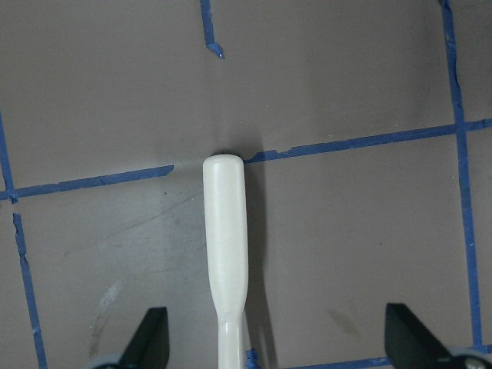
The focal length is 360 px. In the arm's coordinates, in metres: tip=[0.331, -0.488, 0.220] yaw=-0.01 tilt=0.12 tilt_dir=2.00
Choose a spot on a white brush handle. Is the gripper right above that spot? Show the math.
White brush handle: pixel (224, 195)
Where the gripper would land: (270, 236)
Gap right in the image ≈ -0.041 m
Gap up in the image ≈ 0.047 m
Image right, in the arm's axes = (cos(yaw), sin(yaw)) = (cos(-0.01), sin(-0.01)) = (1.000, -0.010)
Image up, in the arm's axes = (-sin(yaw), cos(yaw)) = (0.010, 1.000)
Move = gap right × image right + gap up × image up = -0.041 × (1.000, -0.010) + 0.047 × (0.010, 1.000) = (-0.041, 0.047) m
New position = tip + move = (0.331, -0.488) + (-0.041, 0.047) = (0.290, -0.441) m
Length of the move = √((-0.041)² + 0.047²) = 0.062 m
Lined up (within 0.02 m)? 0.062 ≥ 0.02, so no
